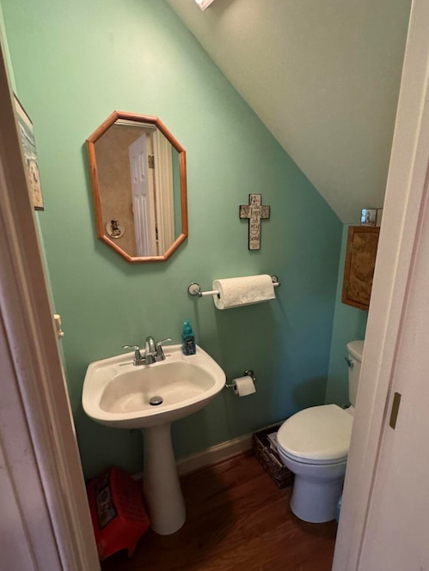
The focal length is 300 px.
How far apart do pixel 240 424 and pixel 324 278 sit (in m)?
1.04

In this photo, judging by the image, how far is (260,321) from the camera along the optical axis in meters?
1.73

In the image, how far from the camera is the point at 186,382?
57.5 inches

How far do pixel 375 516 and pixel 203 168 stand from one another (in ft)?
4.57

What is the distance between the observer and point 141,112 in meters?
1.29

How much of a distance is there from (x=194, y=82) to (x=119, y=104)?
0.34 m

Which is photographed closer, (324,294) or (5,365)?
(5,365)

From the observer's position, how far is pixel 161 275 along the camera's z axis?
144cm

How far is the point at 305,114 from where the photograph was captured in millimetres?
1271

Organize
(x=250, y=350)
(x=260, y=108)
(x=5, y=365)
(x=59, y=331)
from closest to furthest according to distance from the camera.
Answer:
1. (x=5, y=365)
2. (x=59, y=331)
3. (x=260, y=108)
4. (x=250, y=350)

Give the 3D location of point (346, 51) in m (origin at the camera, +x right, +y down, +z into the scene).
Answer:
(0.42, -0.74, 0.98)

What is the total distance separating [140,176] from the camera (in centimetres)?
134

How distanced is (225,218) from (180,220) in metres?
0.23

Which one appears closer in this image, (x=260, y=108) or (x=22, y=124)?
(x=22, y=124)

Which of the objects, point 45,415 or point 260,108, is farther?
point 260,108

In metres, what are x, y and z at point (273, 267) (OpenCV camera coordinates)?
(0.34, -0.10, 1.67)

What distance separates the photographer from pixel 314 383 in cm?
200

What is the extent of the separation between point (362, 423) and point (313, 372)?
1.31 metres

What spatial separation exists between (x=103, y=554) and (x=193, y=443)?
62 cm

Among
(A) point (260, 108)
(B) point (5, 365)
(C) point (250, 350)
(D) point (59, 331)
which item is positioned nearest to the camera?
(B) point (5, 365)

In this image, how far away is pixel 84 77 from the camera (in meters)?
1.19

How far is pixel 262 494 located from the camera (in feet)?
5.16

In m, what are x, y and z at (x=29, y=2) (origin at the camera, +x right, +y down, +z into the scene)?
(-0.59, -0.91, 1.09)
